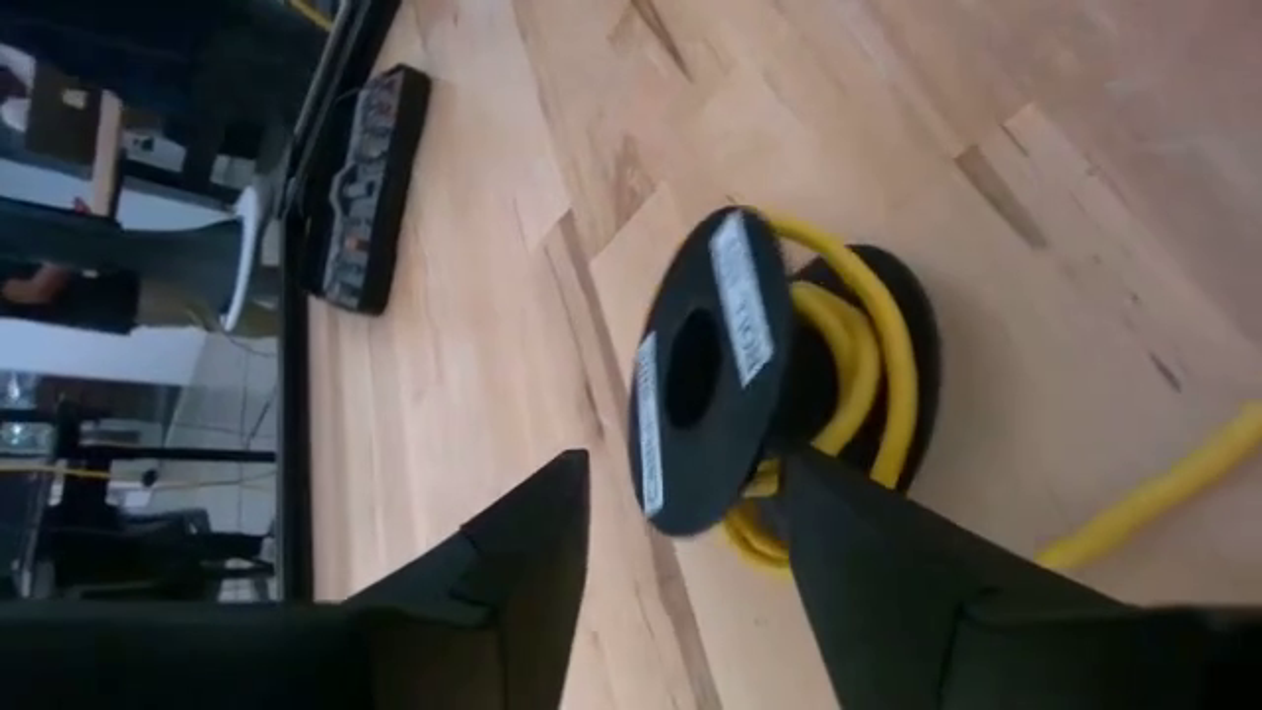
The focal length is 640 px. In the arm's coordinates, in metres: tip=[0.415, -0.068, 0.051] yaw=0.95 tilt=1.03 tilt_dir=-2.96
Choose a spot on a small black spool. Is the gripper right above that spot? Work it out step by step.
Small black spool: at (691, 375)
Spot straight below the gripper: (715, 474)
Gap right in the image ≈ -0.013 m
Gap up in the image ≈ 0.022 m
Image right, in the arm's axes = (cos(yaw), sin(yaw)) = (cos(0.95), sin(0.95)) = (0.582, 0.813)
Image up, in the arm's axes = (-sin(yaw), cos(yaw)) = (-0.813, 0.582)
Move = gap right × image right + gap up × image up = -0.013 × (0.582, 0.813) + 0.022 × (-0.813, 0.582) = (-0.025, 0.002) m
Target = tip + move = (0.415, -0.068) + (-0.025, 0.002) = (0.390, -0.066) m
Distance to move = √((-0.025)² + 0.002²) = 0.025 m
Lined up (within 0.02 m)? 0.025 ≥ 0.02, so no
